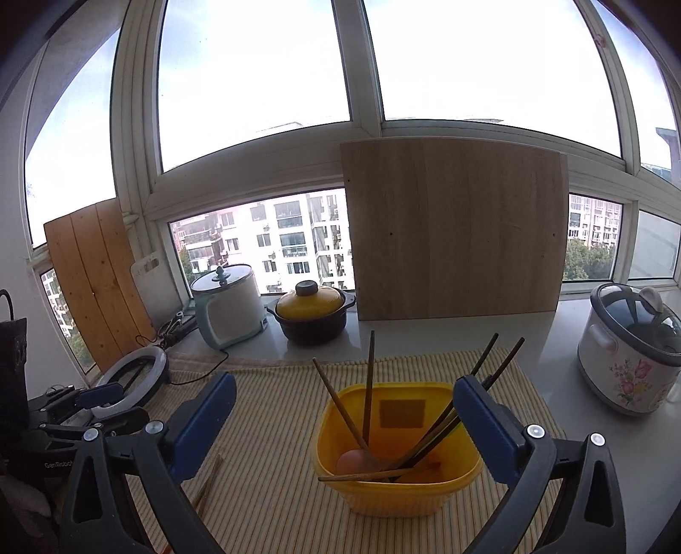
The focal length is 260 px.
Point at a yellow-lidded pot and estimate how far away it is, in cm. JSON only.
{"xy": [308, 302], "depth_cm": 54.3}
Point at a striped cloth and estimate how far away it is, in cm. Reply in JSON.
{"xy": [268, 503], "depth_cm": 24.8}
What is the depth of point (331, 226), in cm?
66.3
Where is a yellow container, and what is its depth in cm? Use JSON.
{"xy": [403, 408], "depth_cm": 25.9}
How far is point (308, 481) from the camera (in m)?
0.279
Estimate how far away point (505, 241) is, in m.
0.506
